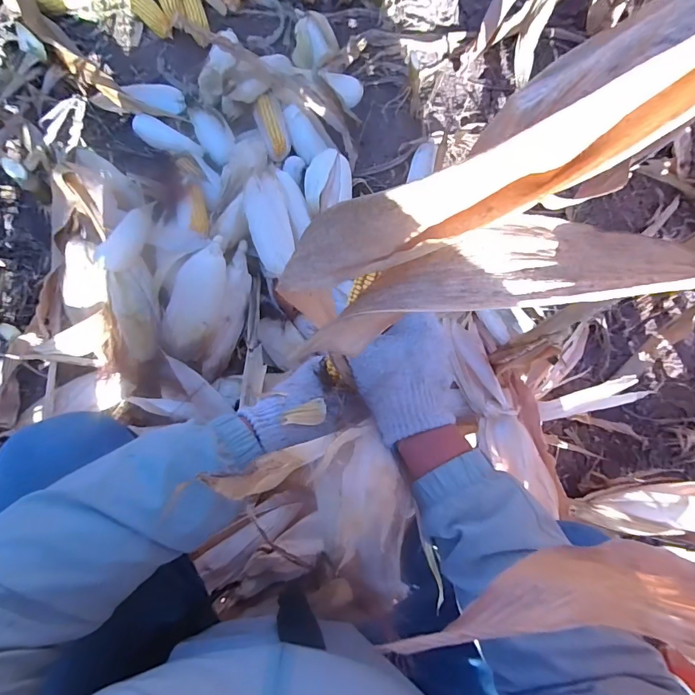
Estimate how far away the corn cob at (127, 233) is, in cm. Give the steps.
Edge pixels: (152, 204), (100, 264)
Physical size ≈ 14.7 cm
Apparent size = √((152 - 100)² + (264 - 204)²) = 79 px
Focal length ≈ 400 px
Depth = focal length × physical size / apparent size = 400 × 14.7 / 79 = 74.4 cm
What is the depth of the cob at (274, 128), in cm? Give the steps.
Edge pixels: (261, 95), (283, 160)
Physical size ≈ 15.4 cm
Apparent size = √((283 - 261)² + (160 - 95)²) = 69 px
Depth = focal length × physical size / apparent size = 400 × 15.4 / 69 = 89.3 cm
